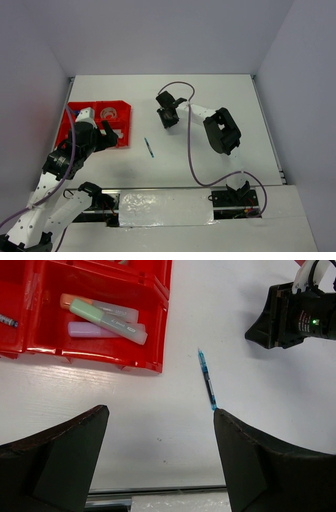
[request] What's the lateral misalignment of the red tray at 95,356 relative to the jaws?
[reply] left 84 mm
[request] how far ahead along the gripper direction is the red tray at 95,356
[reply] ~108 mm
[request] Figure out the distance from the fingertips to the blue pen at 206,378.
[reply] ~252 mm
